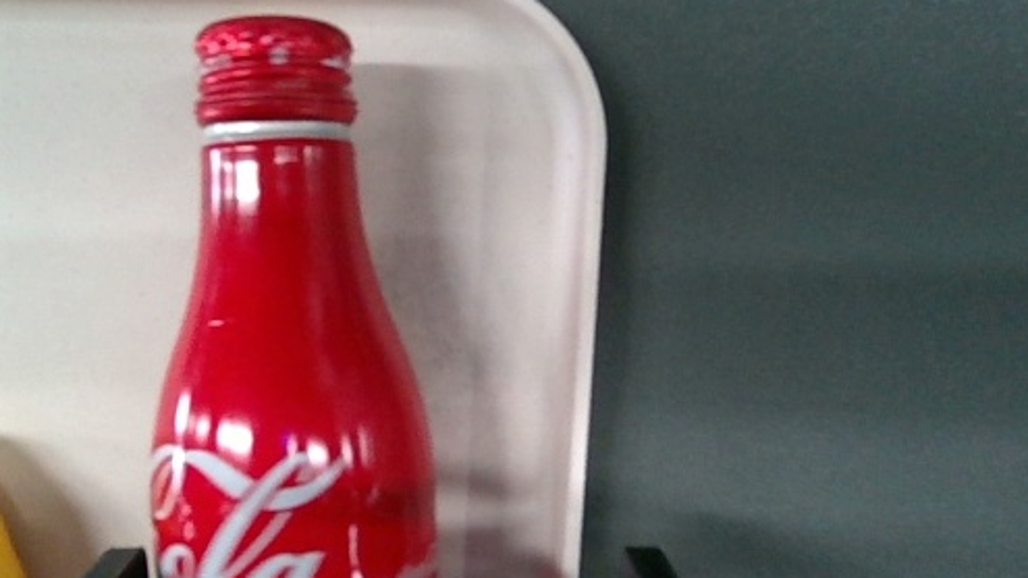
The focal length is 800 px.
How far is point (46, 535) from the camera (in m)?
0.189
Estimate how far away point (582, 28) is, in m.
0.170
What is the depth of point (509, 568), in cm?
18.0
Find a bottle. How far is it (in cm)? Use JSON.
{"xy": [289, 464], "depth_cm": 12.4}
